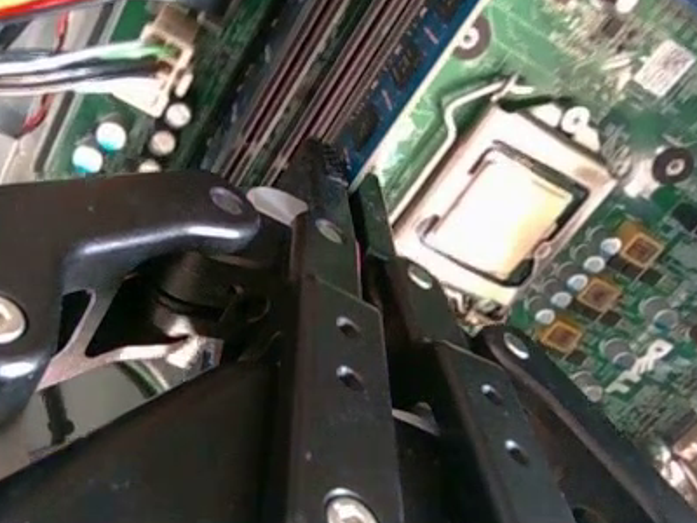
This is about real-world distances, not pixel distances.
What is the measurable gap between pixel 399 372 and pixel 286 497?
0.152 ft

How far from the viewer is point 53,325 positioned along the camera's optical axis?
0.074 meters

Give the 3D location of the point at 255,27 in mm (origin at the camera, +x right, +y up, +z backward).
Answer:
(-23, 58, -169)

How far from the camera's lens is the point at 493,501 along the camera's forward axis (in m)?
0.079

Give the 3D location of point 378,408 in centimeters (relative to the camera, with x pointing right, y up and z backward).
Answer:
(0.3, -1.7, -8.4)

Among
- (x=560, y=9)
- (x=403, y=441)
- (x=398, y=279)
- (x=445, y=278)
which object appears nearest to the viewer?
(x=403, y=441)

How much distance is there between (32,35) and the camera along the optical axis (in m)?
0.171

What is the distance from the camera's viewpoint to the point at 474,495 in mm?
82

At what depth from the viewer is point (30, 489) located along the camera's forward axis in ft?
0.198

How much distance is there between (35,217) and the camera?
0.280 ft

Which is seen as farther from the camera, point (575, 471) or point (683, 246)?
point (683, 246)

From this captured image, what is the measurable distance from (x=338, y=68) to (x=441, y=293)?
0.073 metres

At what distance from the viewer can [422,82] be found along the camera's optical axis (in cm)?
16.3

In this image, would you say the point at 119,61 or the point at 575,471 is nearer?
the point at 575,471

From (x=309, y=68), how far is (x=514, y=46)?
55mm

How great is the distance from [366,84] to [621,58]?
0.069 m

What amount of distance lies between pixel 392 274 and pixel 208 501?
0.068 metres

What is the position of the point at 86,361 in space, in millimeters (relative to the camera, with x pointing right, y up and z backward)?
(-40, -15, -103)

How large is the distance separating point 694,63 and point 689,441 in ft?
0.474

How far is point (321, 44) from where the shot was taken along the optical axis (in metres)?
0.169

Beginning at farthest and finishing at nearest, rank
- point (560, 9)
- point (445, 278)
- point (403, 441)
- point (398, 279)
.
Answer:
point (445, 278) → point (560, 9) → point (398, 279) → point (403, 441)

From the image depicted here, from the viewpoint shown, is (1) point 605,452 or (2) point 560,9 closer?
(1) point 605,452

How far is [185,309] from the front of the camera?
11.1cm
